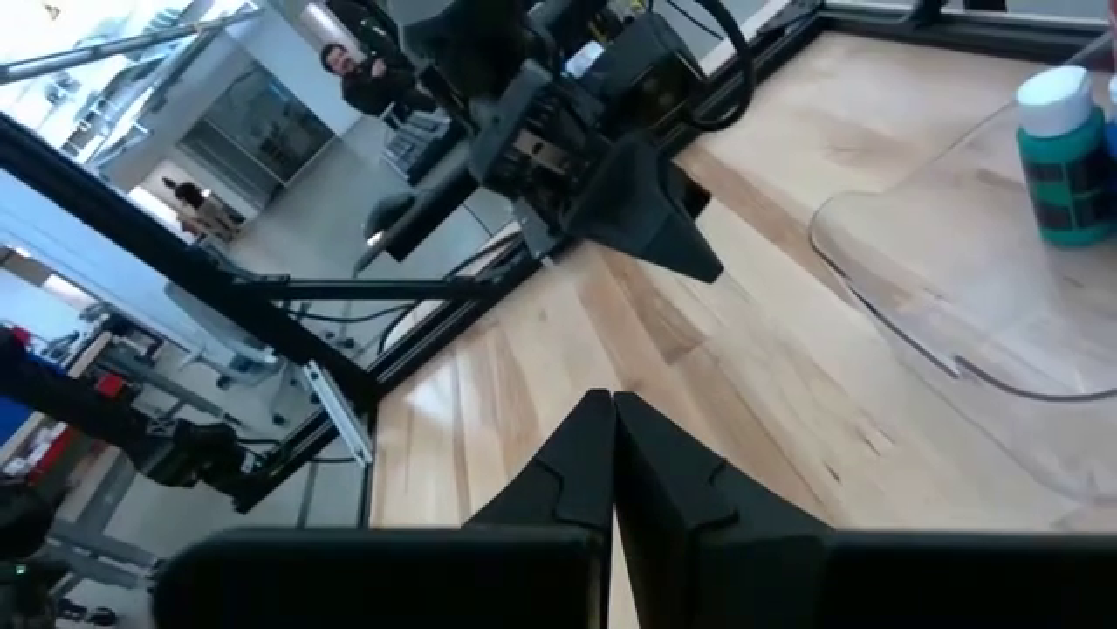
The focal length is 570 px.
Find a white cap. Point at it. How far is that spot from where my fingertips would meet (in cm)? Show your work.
Where the fingertips would meet: at (615, 414), depth ≈ 10.9 cm
White cap: at (1053, 95), depth ≈ 27.2 cm
Forward = object depth - fingertip depth = 27.2 - 10.9 = 16.3 cm
Right of the fingertips ≈ 22.8 cm
Down from the fingertips ≈ -12.6 cm
Distance = √(forward² + right² + down²) = √(16.3² + 22.8² + (-12.6)²) = 30.7 cm
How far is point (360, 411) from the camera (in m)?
0.772
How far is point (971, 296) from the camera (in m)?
0.346
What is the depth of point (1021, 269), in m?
0.336
